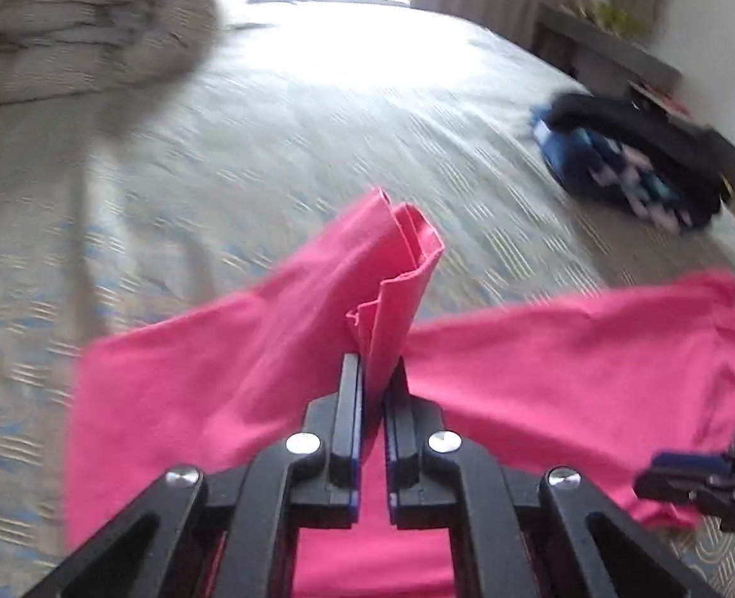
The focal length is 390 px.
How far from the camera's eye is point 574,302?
303mm

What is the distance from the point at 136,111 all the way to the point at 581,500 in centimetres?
60.8

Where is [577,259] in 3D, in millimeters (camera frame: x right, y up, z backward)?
(215, 38, -358)

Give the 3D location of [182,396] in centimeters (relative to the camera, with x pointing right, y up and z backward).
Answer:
(-11.0, -5.9, -21.0)

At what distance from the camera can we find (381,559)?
168 mm

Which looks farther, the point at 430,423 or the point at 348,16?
the point at 348,16

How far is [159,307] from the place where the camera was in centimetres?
25.5

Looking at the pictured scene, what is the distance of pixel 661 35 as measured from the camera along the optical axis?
145.8 cm

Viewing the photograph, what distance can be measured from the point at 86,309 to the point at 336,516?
0.27 metres

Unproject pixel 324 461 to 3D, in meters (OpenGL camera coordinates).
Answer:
(-0.009, -0.035, -0.079)

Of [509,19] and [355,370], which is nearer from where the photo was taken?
[355,370]

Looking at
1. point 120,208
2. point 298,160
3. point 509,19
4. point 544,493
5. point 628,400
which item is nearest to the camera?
point 544,493

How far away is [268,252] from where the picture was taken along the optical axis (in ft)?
1.00

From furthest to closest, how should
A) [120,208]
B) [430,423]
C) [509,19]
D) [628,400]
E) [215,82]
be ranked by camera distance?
[509,19]
[215,82]
[120,208]
[628,400]
[430,423]

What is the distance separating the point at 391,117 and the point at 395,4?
5.906 ft

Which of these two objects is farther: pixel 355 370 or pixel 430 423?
pixel 355 370

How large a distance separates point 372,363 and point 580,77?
9.747 feet

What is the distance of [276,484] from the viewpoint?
0.222 ft

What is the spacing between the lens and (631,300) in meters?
0.30

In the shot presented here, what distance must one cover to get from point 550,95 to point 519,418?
0.76m

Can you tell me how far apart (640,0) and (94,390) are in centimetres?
292.7

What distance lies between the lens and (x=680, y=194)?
38.2cm

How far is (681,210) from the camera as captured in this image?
0.40 metres
